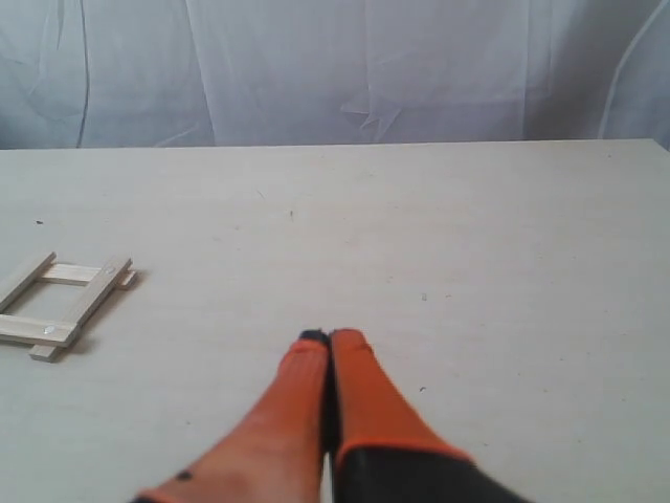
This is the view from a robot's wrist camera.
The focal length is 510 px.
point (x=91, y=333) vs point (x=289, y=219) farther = point (x=289, y=219)
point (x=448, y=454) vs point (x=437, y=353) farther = point (x=437, y=353)
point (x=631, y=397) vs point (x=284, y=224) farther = point (x=284, y=224)
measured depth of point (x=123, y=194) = 60 centimeters
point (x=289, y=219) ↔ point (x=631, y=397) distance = 33 centimeters
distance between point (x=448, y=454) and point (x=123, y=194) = 60 centimeters
